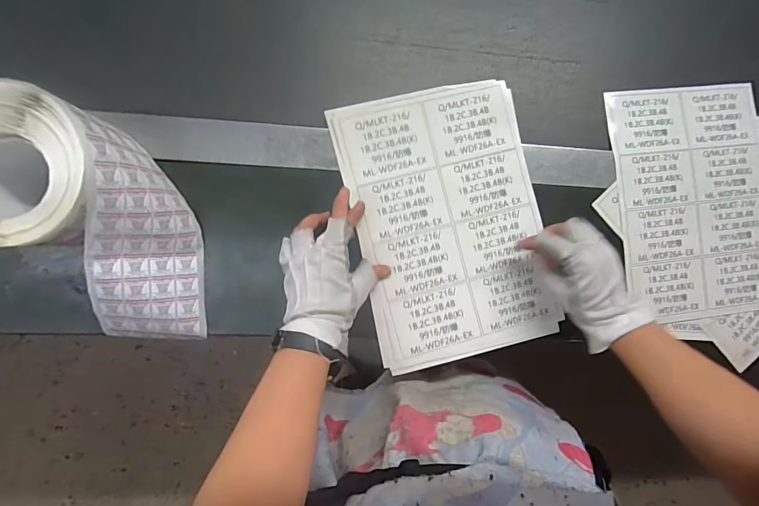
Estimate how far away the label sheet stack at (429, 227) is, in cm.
47.3
